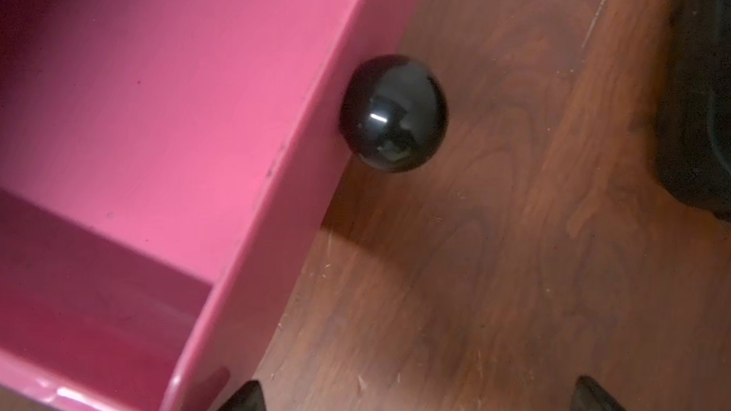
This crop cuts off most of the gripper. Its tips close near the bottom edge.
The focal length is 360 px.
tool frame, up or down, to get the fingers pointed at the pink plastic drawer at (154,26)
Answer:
up
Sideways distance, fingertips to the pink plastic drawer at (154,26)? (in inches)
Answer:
left by 4.2 inches
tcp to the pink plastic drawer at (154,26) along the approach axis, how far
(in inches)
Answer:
~3.6 inches
